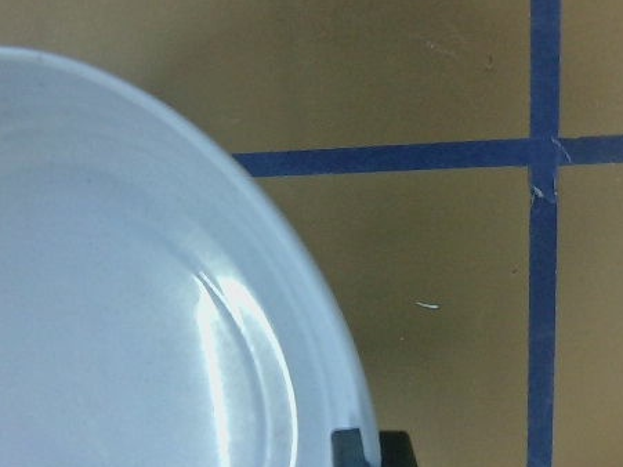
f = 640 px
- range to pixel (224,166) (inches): 6.7
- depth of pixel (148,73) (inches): 10.1
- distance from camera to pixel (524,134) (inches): 9.1
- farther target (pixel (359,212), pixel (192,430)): pixel (359,212)
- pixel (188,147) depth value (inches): 6.8
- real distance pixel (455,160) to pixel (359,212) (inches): 1.6
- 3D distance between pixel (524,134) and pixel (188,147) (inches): 4.9
